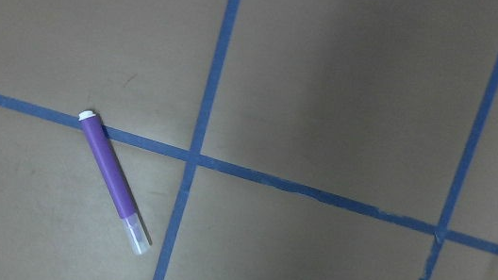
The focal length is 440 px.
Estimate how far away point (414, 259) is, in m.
0.42
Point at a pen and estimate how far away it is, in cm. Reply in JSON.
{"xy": [91, 123], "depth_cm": 37.9}
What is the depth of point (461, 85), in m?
0.39
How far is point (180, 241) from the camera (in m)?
0.41
